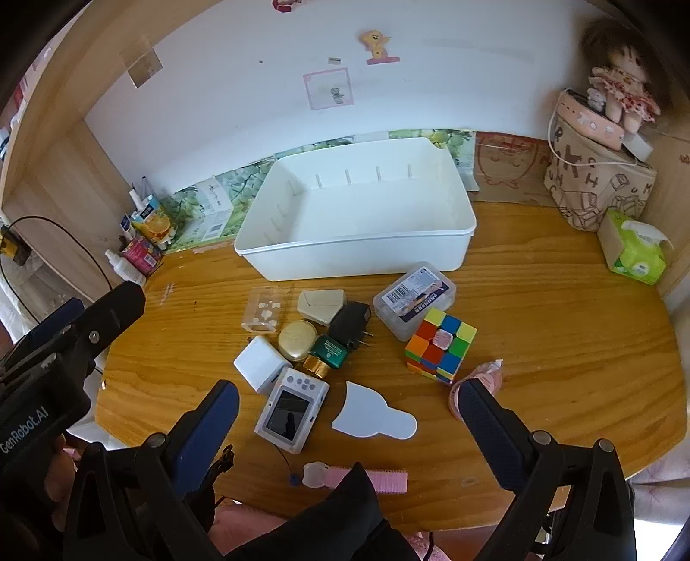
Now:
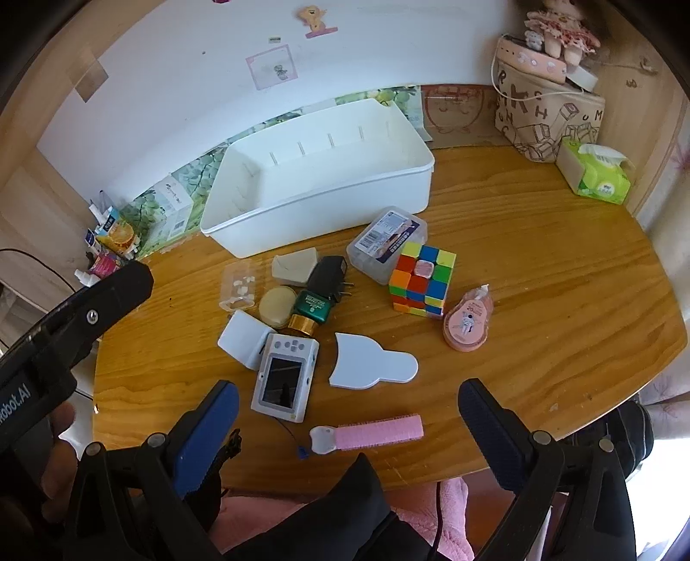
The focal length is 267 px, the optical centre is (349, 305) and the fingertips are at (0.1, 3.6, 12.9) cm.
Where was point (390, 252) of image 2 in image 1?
[415, 312]
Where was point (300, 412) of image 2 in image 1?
[299, 445]
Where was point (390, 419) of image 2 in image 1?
[379, 471]
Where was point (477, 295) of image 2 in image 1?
[489, 369]
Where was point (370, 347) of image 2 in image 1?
[376, 401]
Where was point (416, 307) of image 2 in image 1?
[428, 372]
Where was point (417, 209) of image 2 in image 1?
[450, 268]
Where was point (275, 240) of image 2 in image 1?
[306, 272]
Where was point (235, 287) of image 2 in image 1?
[260, 308]
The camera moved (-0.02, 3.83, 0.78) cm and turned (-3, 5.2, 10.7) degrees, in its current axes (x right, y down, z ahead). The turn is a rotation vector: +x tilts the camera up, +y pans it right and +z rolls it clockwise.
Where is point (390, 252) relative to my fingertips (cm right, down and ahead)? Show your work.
Same point in image 1: (415, 312)
Lens distortion: small
Corrected for the turn = (415, 312) rotated by (3, -5.2, -10.7) degrees = (389, 288)
Shift in y = 288 - 252 = 36 px
Pixels from centre = 288 - 305 = -17 px
Depth = (focal length × move down - pixels from centre × move ahead) / shift = (267 × 3.83 - (-17) × 0.78) / 36 = (1022.61 - (-13.26)) / 36 = 1035.87 / 36 = 28.8 cm
Right of the camera ≈ 4.6 cm
Down from the camera ≈ -5.8 cm
From the fingertips = (right, down, depth) - fingertips = (4.6, -5.8, 28.8) - (0.1, 3.6, 12.9) = (4.5, -9.4, 15.9) cm
Between the fingers? no
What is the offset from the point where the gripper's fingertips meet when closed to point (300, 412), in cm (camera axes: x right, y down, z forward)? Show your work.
Same point in image 1: (299, 445)
Lens distortion: too large to triangulate
Depth ≈ 24.2 cm
Right of the camera ≈ -4.8 cm
Down from the camera ≈ 10.4 cm
From the fingertips = (right, down, depth) - fingertips = (-4.8, 10.4, 24.2) - (0.1, 3.6, 12.9) = (-4.9, 6.8, 11.3) cm
Between the fingers? no
